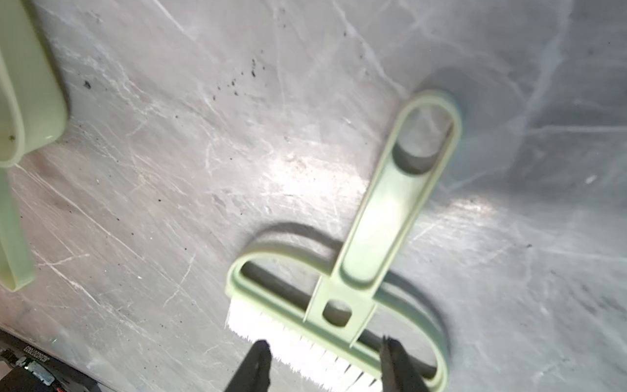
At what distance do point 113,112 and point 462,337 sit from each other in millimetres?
178

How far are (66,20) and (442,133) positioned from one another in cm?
15.5

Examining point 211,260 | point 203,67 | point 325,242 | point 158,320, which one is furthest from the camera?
point 158,320

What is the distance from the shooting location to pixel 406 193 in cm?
10.9

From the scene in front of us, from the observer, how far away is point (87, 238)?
0.229 metres

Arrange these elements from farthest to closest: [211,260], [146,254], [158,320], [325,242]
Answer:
[158,320] → [146,254] → [211,260] → [325,242]

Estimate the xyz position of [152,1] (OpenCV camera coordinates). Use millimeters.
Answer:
(-57, -65, 114)

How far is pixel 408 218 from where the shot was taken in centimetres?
11.1

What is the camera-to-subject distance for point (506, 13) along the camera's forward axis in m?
0.076

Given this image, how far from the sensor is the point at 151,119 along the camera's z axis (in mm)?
145

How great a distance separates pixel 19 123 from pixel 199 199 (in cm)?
7.9

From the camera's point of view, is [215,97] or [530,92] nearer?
[530,92]

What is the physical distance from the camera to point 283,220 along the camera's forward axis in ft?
0.474

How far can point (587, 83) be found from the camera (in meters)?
0.077

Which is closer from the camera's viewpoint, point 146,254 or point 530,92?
point 530,92

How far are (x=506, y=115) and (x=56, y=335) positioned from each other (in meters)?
0.470

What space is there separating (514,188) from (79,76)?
18.1 centimetres

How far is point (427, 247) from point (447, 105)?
0.051 meters

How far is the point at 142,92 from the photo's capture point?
0.139m

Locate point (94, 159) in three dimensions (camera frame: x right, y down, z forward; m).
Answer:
(-0.116, -0.019, 0.178)

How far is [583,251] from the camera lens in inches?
3.88

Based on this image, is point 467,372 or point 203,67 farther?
point 467,372

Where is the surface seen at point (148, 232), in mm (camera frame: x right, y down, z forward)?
(-93, 18, 194)
